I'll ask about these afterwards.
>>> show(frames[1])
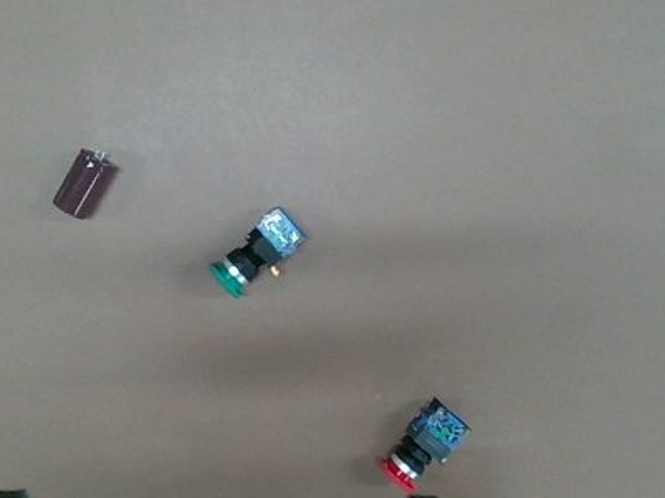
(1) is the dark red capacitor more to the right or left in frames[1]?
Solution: left
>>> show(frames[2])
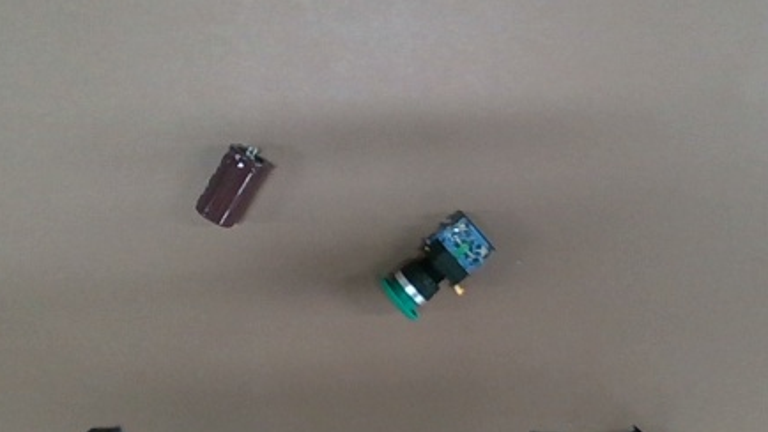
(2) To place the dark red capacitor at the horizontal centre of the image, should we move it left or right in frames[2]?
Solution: right
